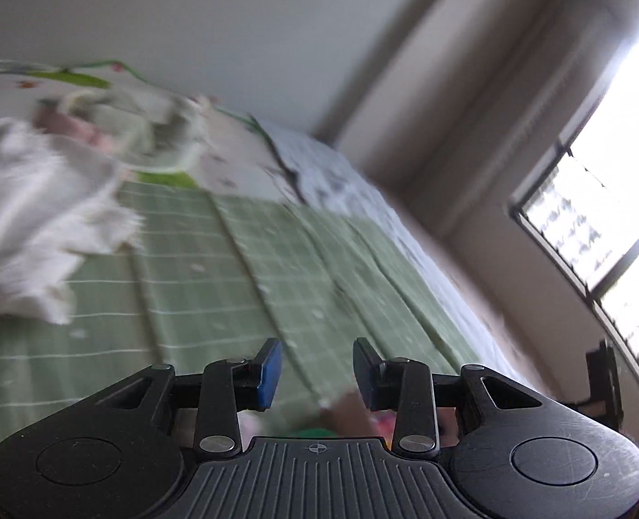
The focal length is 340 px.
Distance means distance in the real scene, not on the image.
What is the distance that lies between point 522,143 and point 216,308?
6.071ft

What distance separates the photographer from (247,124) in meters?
1.087

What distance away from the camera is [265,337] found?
464mm

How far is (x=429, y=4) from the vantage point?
1.197m

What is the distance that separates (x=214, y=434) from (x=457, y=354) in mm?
769

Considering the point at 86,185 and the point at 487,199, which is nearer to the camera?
the point at 86,185

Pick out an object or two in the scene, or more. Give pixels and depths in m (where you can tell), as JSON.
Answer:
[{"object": "green checked bedspread", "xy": [206, 281], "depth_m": 0.472}, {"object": "crumpled floral quilt", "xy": [143, 132], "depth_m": 0.589}, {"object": "bright window", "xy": [609, 218]}]

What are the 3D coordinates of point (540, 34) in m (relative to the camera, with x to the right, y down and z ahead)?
(1.305, -1.338, 1.354)

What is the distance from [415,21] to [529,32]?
33.96 inches

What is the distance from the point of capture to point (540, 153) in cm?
151.0

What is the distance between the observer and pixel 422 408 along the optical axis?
7.3 centimetres

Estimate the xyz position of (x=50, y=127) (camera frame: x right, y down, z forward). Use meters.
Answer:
(-0.486, -0.242, 0.437)

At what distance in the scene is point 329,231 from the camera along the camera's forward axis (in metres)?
0.799

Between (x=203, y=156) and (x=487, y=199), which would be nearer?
(x=203, y=156)

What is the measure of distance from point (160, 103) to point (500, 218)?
5.597 feet

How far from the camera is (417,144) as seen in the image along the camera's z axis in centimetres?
180.5

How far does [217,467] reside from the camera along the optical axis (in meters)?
0.053

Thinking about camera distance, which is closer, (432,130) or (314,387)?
(314,387)
